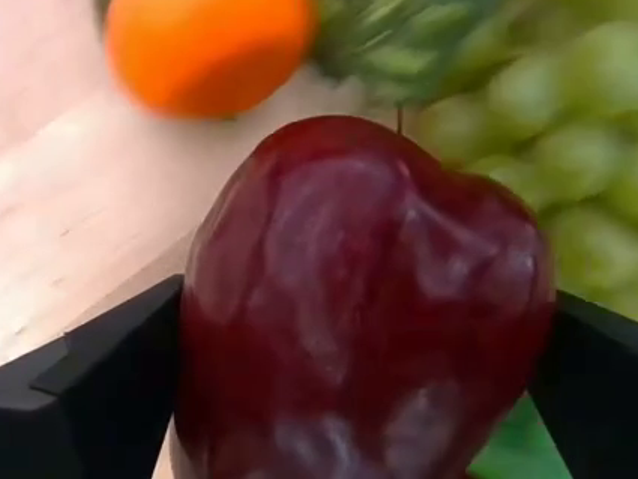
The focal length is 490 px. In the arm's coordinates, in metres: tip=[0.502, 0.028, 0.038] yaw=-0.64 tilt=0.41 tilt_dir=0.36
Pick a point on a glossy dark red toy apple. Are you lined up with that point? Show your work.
Glossy dark red toy apple: pixel (365, 302)
Spot straight below the gripper: (346, 300)
Error right in the picture ≈ -0.009 m (as if seen from straight overhead; perspective puts the point's pixel right of the landing spot)
Error up in the picture ≈ 0.007 m
Picture right, in the arm's axes = (cos(yaw), sin(yaw)) = (cos(-0.64), sin(-0.64)) = (0.802, -0.597)
Picture up, in the arm's axes = (-sin(yaw), cos(yaw)) = (0.597, 0.802)
Move = error right × picture right + error up × picture up = -0.009 × (0.802, -0.597) + 0.007 × (0.597, 0.802) = (-0.003, 0.011) m
Target = tip + move = (0.502, 0.028) + (-0.003, 0.011) = (0.499, 0.039) m
Distance to move = √((-0.003)² + 0.011²) = 0.011 m
Lined up (within 0.02 m)? 0.011 < 0.02, so yes
